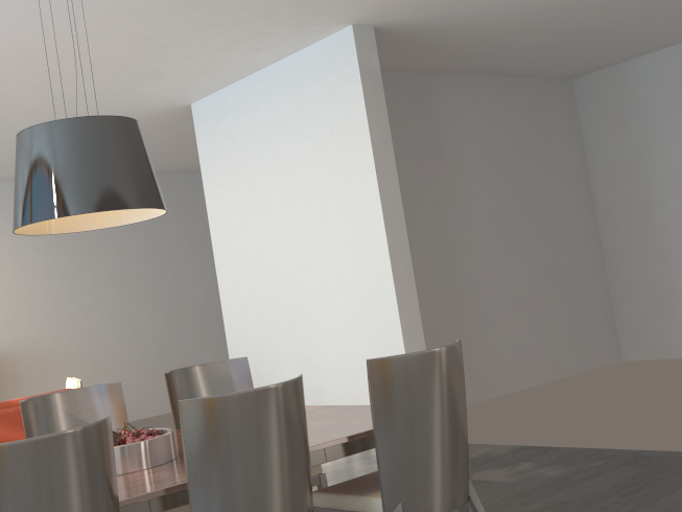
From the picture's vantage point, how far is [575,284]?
1002 cm

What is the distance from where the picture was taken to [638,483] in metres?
4.94

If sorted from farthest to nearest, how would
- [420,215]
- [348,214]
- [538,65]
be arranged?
[538,65]
[420,215]
[348,214]

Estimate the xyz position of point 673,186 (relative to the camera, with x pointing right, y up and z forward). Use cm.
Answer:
(337, 71, 976)

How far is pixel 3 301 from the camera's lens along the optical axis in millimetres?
10616

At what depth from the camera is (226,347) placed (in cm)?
1260

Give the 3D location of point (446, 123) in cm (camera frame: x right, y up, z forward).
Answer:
(101, 127, 901)

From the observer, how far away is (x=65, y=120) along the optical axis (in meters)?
3.14

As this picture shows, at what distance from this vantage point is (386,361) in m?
3.21

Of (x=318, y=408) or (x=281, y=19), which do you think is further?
(x=281, y=19)

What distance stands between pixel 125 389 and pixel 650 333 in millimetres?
6186

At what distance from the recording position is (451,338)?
8658mm

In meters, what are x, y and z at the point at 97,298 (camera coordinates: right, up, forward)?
(-3.05, -0.53, 11.42)

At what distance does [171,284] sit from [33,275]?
6.31 ft

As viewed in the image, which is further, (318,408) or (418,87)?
(418,87)

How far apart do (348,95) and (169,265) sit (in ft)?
19.2

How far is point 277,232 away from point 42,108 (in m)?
2.28

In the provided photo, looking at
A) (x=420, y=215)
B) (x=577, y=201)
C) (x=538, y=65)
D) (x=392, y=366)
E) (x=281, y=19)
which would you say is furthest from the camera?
(x=577, y=201)

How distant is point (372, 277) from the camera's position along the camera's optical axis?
695 cm

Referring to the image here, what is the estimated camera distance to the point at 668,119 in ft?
31.9

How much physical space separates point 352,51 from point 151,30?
154 centimetres

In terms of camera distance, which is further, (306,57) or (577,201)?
(577,201)

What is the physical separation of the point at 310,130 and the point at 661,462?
3.55 metres
